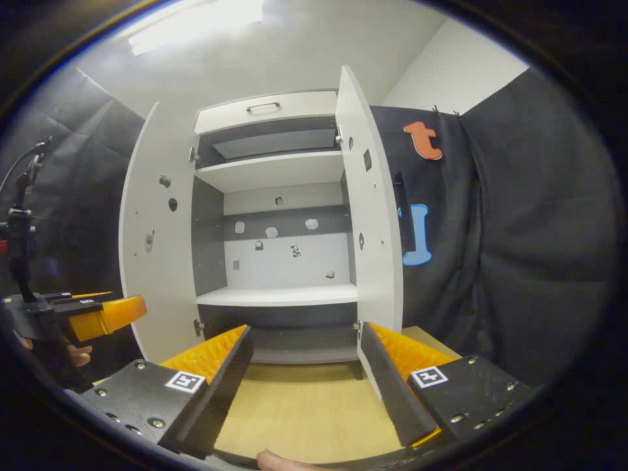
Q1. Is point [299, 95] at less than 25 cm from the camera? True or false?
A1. false

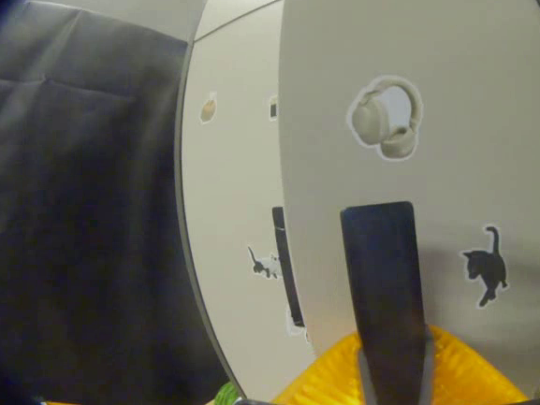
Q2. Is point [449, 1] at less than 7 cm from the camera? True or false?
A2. false

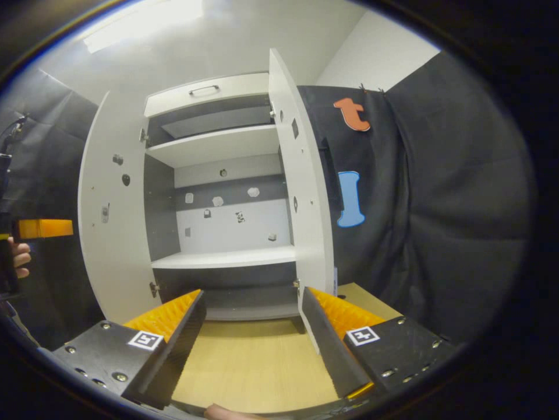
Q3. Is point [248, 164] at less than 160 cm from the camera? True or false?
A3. true

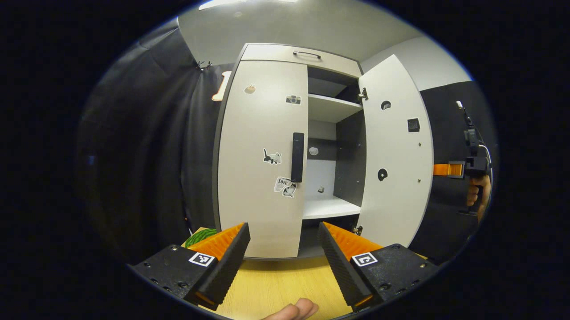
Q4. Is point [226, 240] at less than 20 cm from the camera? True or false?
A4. true

